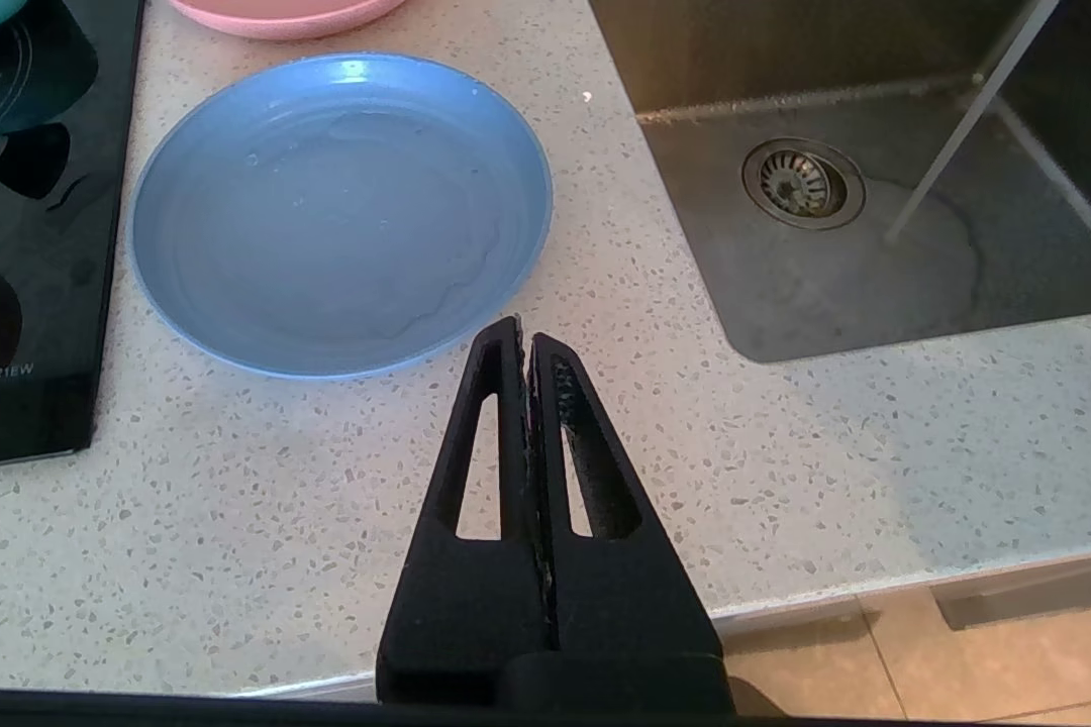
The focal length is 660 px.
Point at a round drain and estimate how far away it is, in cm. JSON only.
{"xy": [801, 178], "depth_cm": 64.9}
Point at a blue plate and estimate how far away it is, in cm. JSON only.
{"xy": [343, 208], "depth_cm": 36.1}
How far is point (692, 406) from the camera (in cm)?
29.9
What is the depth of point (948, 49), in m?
0.69
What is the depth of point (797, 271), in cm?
34.4
